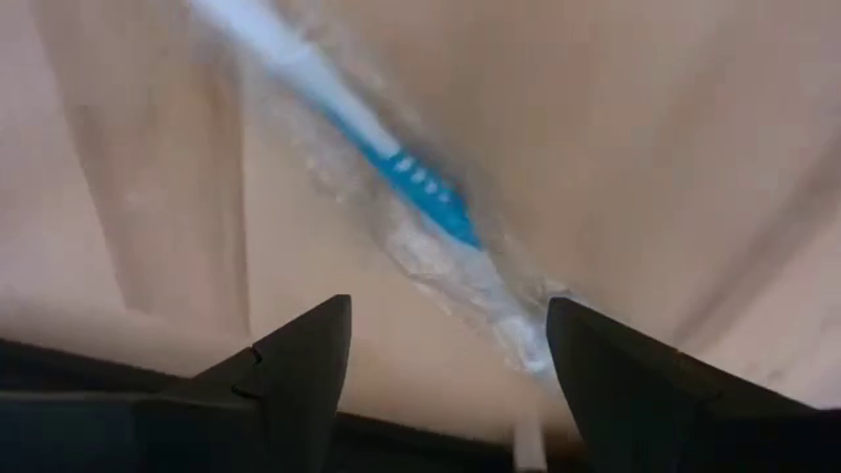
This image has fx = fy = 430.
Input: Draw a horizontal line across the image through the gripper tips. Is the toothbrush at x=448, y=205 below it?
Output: no
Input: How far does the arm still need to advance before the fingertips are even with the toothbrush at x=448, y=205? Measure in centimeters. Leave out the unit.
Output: 0.9
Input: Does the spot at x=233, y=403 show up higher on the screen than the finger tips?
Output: no
